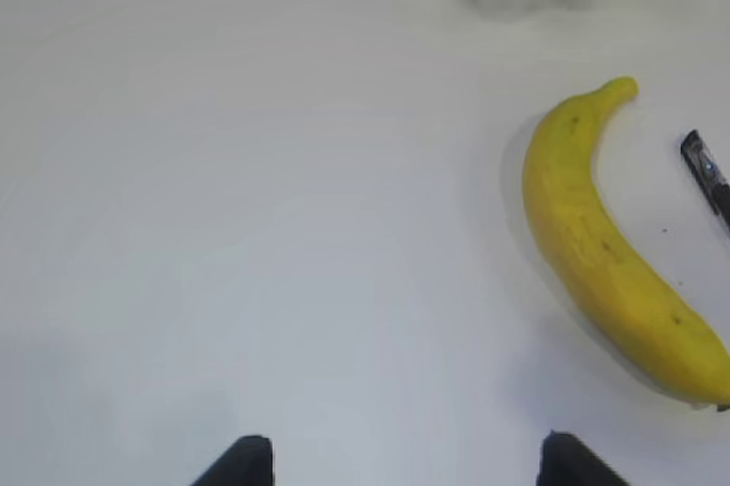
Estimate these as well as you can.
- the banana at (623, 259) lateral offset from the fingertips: right by 11.3cm
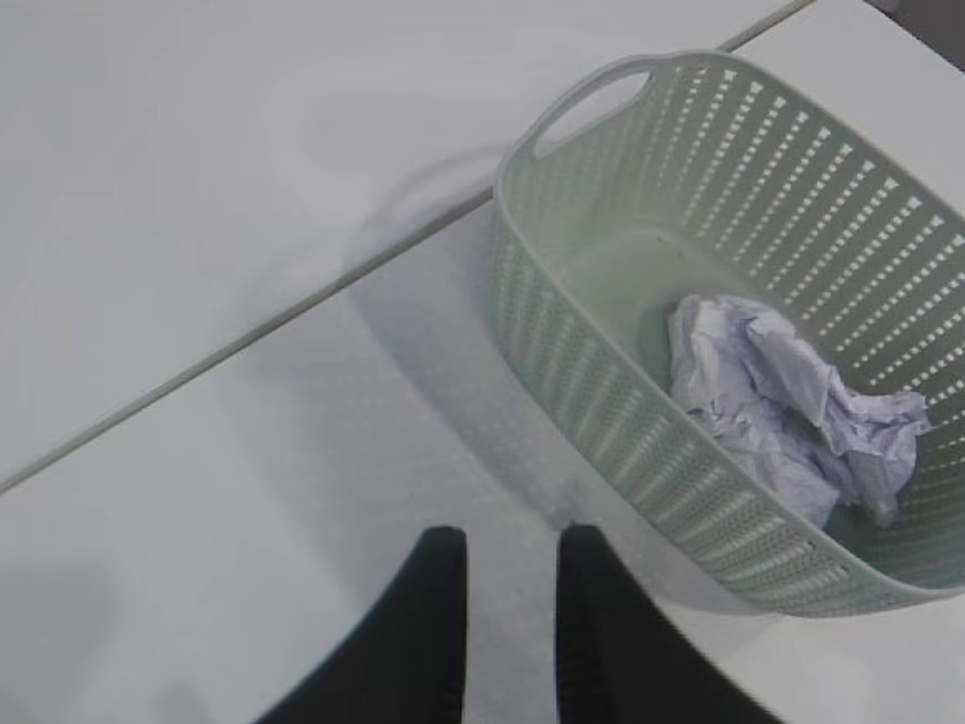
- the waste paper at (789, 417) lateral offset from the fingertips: right by 11.8cm
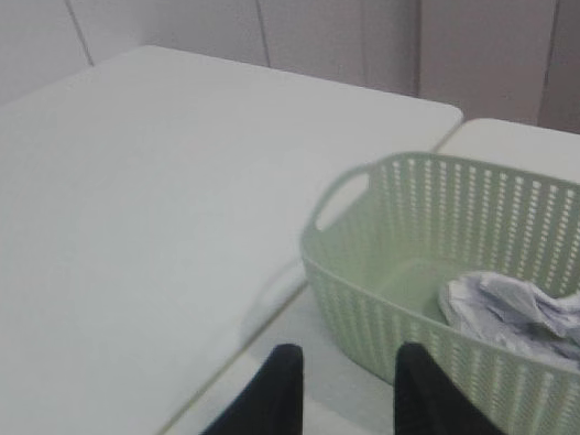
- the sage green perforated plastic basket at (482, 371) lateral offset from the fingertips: right by 6.9cm
